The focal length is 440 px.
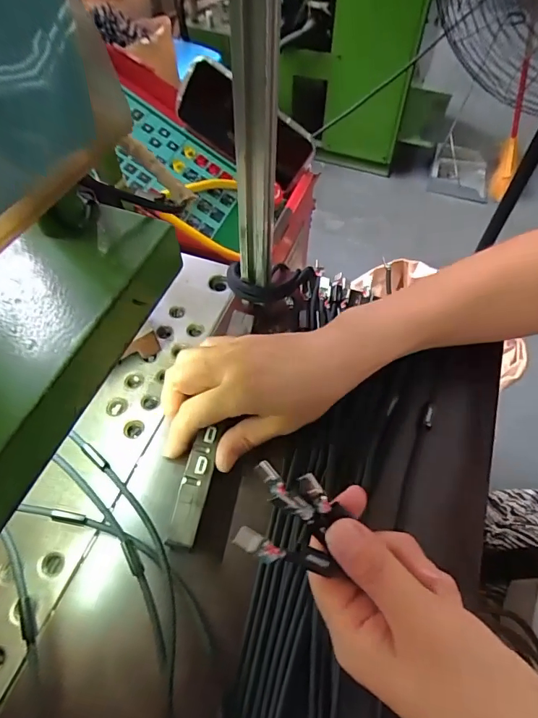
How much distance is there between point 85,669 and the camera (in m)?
0.240

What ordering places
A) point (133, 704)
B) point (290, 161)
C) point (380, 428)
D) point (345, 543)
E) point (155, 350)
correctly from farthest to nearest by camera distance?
1. point (290, 161)
2. point (155, 350)
3. point (380, 428)
4. point (133, 704)
5. point (345, 543)

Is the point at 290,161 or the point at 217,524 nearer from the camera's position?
the point at 217,524

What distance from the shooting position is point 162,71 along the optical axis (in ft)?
3.997

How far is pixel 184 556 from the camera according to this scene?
27.2 centimetres

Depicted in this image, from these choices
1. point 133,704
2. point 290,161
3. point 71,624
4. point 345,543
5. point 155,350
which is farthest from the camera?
point 290,161

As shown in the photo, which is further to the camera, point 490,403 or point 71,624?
point 490,403

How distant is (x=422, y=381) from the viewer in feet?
1.075

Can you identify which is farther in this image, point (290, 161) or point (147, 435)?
point (290, 161)

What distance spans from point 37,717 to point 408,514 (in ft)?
0.789

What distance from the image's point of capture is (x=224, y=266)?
0.413 m

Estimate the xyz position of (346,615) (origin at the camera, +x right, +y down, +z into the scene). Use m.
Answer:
(0.034, 0.114, 0.196)

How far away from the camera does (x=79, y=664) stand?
242 mm

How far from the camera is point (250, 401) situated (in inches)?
11.08

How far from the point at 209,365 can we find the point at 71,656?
18.1 centimetres

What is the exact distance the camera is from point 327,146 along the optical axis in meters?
2.026

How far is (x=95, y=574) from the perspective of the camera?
0.269 meters

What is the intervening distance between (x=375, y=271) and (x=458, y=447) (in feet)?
2.092

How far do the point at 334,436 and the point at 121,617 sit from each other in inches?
6.74

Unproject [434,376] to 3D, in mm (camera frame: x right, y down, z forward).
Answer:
(123, 13, 329)

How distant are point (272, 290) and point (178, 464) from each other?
0.157 m

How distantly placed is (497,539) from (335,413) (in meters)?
0.214

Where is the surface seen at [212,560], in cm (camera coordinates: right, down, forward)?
(-3.5, 12.5, 27.5)
